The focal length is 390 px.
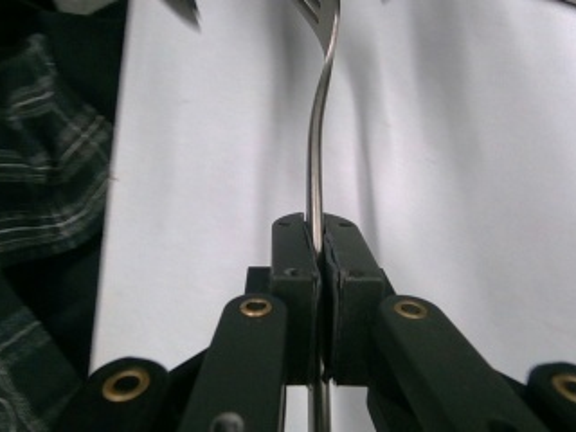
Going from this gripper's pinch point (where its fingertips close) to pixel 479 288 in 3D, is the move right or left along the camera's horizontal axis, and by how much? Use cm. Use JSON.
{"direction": "right", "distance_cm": 6.1}

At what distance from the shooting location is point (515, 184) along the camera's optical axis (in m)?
0.147

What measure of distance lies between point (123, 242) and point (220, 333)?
105mm

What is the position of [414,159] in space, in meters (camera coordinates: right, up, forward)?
(0.049, 0.022, 0.154)

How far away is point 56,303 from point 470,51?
0.823ft

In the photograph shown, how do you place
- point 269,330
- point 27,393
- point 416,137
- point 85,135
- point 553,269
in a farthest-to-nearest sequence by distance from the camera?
point 85,135
point 27,393
point 416,137
point 553,269
point 269,330

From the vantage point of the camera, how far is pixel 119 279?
14.7 centimetres

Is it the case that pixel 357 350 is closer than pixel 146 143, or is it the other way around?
pixel 357 350

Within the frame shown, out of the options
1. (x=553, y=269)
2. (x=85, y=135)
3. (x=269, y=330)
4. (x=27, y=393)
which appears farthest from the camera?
(x=85, y=135)

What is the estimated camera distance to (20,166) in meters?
0.247

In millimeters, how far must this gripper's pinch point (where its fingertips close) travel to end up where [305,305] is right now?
37

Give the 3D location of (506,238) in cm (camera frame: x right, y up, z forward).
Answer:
(7.7, -0.8, 14.1)

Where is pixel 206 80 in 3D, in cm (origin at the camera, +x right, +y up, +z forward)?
(-3.7, 6.1, 17.5)

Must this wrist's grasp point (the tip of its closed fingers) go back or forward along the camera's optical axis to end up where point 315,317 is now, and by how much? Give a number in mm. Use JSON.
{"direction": "back", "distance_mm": 35}

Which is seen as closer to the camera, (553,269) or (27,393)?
(553,269)

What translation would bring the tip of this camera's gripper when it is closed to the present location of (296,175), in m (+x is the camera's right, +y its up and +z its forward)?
(-0.001, 0.023, 0.043)

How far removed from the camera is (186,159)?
0.533 ft

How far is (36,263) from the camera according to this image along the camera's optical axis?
0.762 ft

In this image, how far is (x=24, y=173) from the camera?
0.809 feet

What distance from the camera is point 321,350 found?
0.082 metres

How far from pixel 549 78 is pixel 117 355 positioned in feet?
0.650

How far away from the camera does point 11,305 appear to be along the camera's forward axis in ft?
0.671

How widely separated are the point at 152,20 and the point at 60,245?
0.148 m

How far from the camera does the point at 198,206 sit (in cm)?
15.5

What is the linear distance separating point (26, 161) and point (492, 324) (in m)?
0.280

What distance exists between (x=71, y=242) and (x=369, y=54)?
8.22 inches
